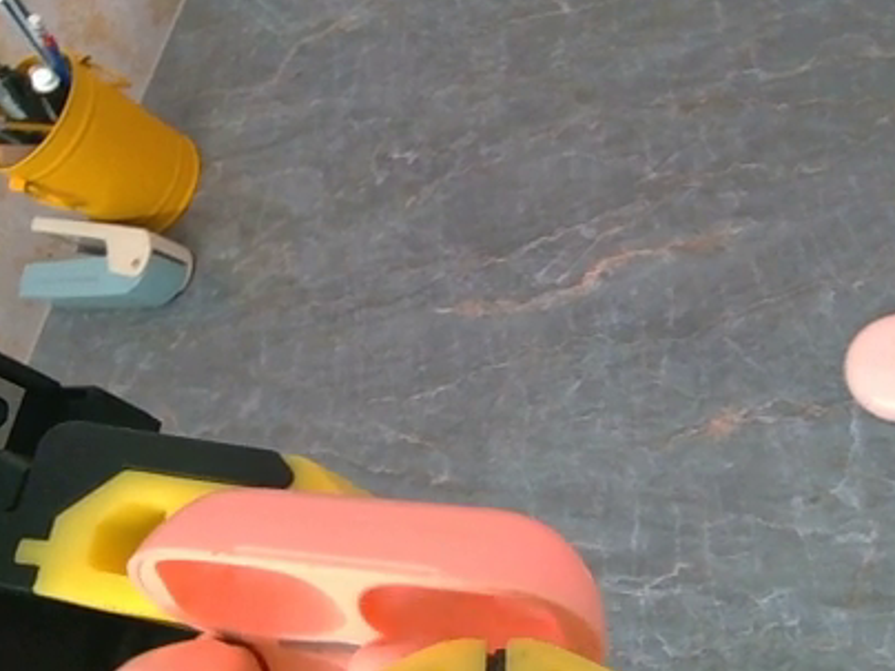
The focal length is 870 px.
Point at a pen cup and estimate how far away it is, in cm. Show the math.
Pixel: (111, 164)
Edge pixels: (55, 205), (143, 109)
Size in the image = √((143 - 55)² + (205 - 109)²) = 130 px
True size ≈ 9.2 cm
Distance = focal length · true size / size in the image = 870 · 9.2 / 130 = 61.6 cm
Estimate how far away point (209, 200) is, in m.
0.64
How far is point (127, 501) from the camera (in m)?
0.12
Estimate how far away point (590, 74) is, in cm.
52.9
